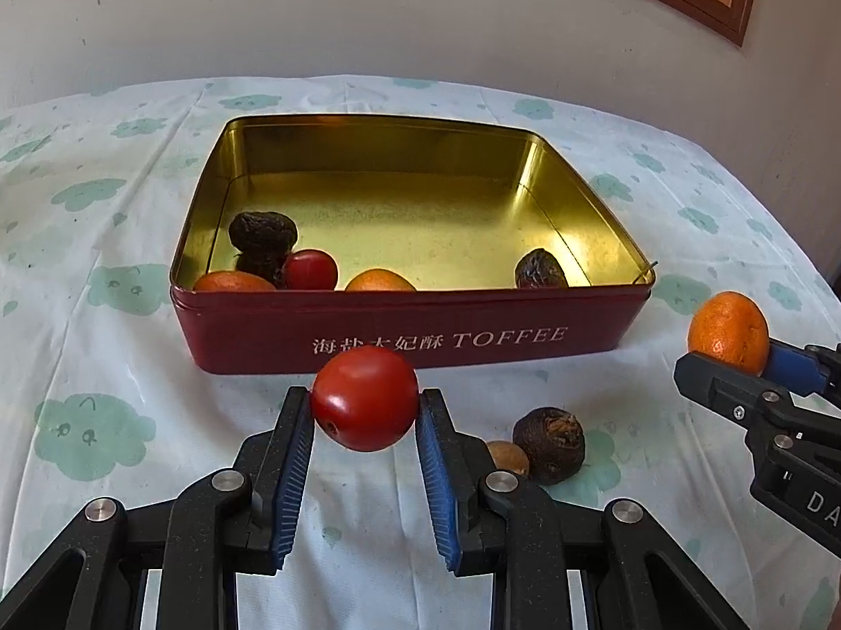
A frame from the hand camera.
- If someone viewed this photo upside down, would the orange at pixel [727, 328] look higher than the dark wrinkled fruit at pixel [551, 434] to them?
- No.
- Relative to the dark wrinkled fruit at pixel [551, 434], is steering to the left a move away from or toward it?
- Away from.
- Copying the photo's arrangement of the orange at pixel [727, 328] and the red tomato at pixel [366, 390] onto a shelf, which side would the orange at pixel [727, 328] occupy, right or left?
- Right.
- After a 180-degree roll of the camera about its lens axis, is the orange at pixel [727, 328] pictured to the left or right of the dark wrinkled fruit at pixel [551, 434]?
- Left.
